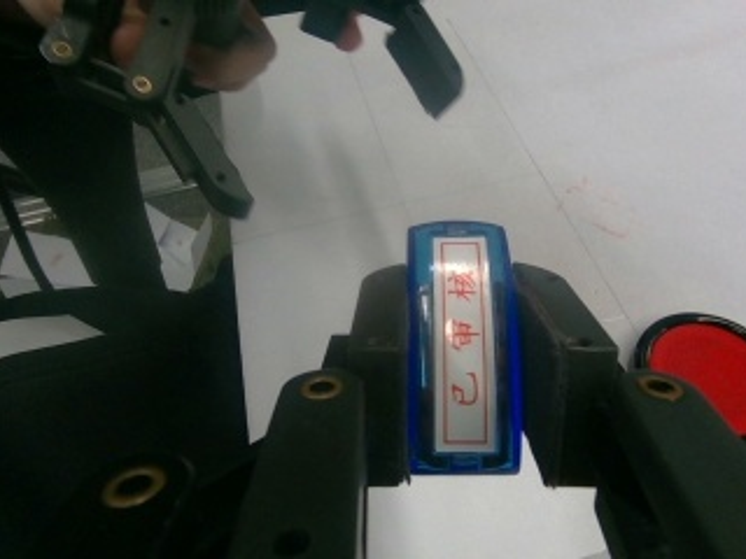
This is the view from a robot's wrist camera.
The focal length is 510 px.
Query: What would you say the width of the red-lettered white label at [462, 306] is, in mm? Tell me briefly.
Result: From the image, the width of the red-lettered white label at [462, 306] is estimated at 10mm.
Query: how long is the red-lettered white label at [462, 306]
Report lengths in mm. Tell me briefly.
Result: Measured end to end, the red-lettered white label at [462, 306] is approximately 40mm.
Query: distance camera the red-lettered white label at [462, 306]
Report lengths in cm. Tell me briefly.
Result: The distance between the lens and the red-lettered white label at [462, 306] is 9.4cm.
